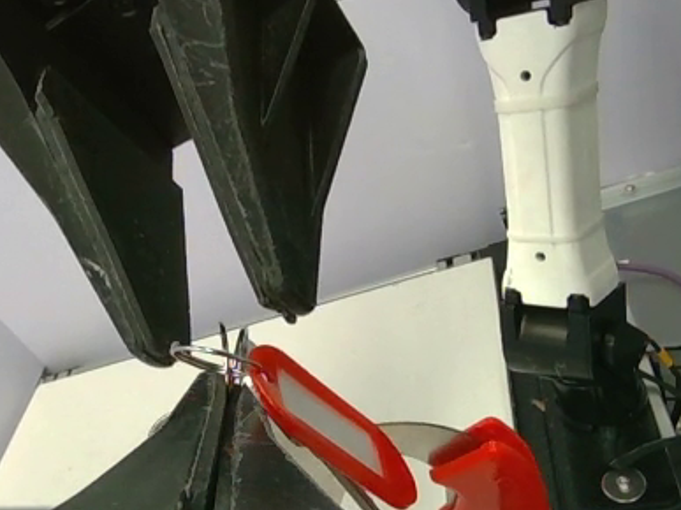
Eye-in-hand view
* **the spot at pixel (x=407, y=241) distance from viewpoint:** 87.2 centimetres.
* **the spot at pixel (x=497, y=451) distance from viewpoint:** 16.0 centimetres.
* **the spot at pixel (x=629, y=438) distance from viewpoint:** 55.7 centimetres.
* **the spot at pixel (x=391, y=472) distance from viewpoint:** 14.3 centimetres.
* **the spot at pixel (x=222, y=2) distance from viewpoint:** 13.0 centimetres.
* **the spot at pixel (x=270, y=143) distance from viewpoint:** 14.4 centimetres.
* **the spot at pixel (x=264, y=153) distance from lens:** 14.1 centimetres.
* **measured distance the spot at pixel (x=222, y=2) to the spot at pixel (x=264, y=153):** 2.9 centimetres.
